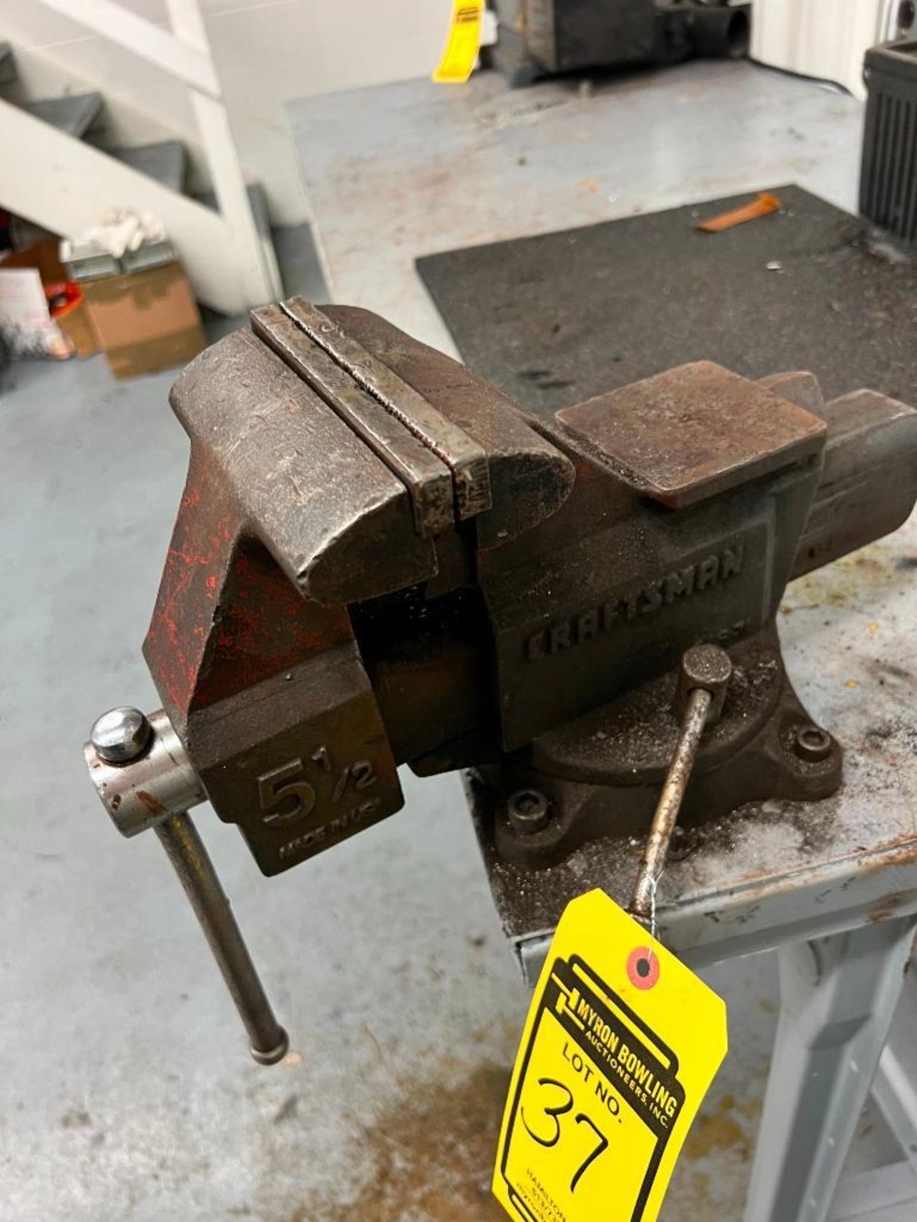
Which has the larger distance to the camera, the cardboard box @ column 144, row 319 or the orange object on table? the cardboard box
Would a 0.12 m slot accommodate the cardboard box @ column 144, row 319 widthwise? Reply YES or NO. NO
